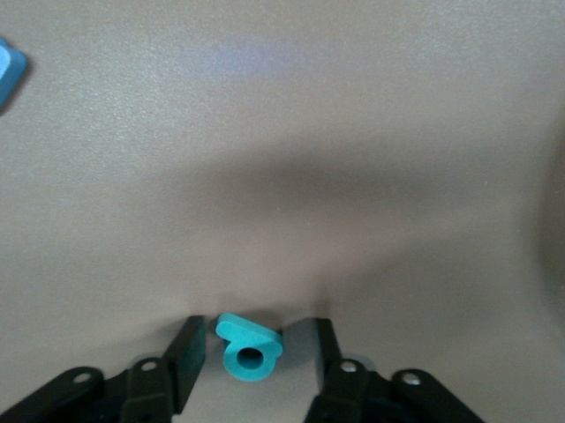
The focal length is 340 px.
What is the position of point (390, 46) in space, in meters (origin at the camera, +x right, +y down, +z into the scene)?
(0.042, -0.067, 0.136)

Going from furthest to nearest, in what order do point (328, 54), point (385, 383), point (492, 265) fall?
point (492, 265) > point (328, 54) > point (385, 383)

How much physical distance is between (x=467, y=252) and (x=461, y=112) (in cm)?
6.3

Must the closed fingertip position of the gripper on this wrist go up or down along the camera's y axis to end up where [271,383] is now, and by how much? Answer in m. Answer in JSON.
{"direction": "down", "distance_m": 0.022}

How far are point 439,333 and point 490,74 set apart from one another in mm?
119

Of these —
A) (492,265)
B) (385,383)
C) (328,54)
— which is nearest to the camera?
(385,383)

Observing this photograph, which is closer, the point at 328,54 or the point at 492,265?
the point at 328,54

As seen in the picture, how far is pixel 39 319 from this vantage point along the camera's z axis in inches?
5.83

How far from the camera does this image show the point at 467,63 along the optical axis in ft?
0.46

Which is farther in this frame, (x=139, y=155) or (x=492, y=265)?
(x=492, y=265)

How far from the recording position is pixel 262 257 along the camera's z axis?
0.15 metres

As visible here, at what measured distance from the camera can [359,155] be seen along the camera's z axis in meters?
0.14

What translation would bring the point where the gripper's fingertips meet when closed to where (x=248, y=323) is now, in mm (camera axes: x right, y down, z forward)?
(-5, -10, -12)

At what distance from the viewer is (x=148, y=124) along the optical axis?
0.444 feet

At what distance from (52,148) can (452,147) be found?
16.4cm

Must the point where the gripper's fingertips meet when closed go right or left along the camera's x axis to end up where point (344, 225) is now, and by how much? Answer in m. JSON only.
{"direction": "right", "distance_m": 0.037}

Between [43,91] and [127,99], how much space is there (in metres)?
0.03

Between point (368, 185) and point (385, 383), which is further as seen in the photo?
point (368, 185)

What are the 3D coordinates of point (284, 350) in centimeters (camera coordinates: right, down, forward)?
(0.0, 6.4, 16.0)

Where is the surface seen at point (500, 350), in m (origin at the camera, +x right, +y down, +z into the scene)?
(0.107, 0.068, 0.168)

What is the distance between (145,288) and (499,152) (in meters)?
0.17

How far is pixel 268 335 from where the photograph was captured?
0.497 ft

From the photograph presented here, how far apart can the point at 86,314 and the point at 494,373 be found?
7.76 inches

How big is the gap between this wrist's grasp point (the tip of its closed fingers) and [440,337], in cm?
8.6

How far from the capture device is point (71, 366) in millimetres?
154

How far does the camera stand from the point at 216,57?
132 mm

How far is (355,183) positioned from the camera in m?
0.15
